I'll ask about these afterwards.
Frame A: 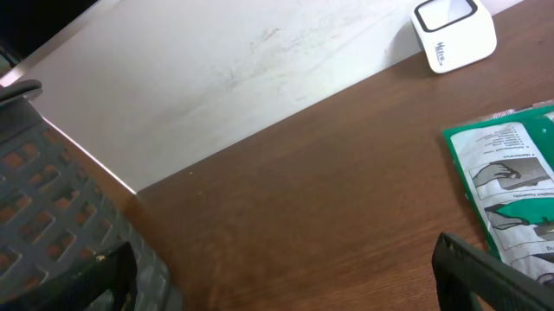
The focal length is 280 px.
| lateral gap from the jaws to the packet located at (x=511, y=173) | 20.0 cm to the right |
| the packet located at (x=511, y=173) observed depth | 23.8 cm |
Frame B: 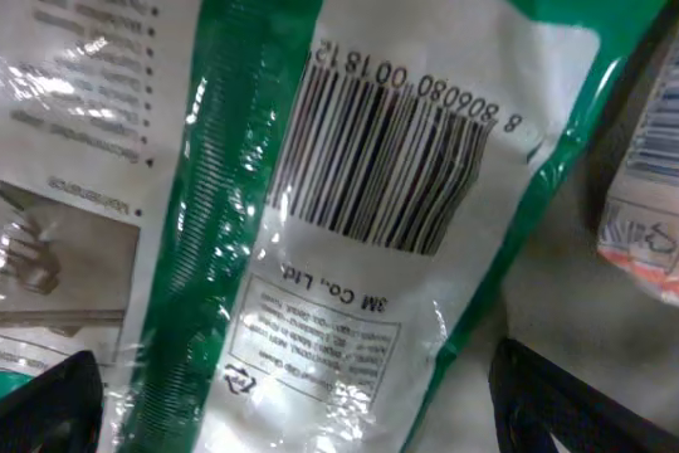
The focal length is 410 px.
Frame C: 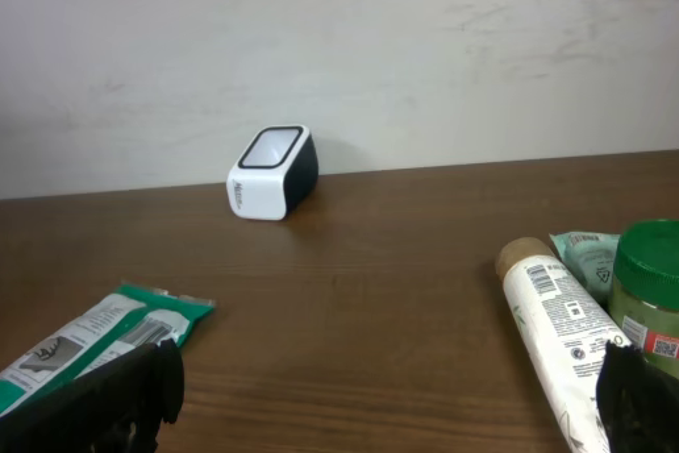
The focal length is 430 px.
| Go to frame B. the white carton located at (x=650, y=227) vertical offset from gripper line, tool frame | 4.2 cm up |
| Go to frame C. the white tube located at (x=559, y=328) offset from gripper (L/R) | 10.9 cm to the right |
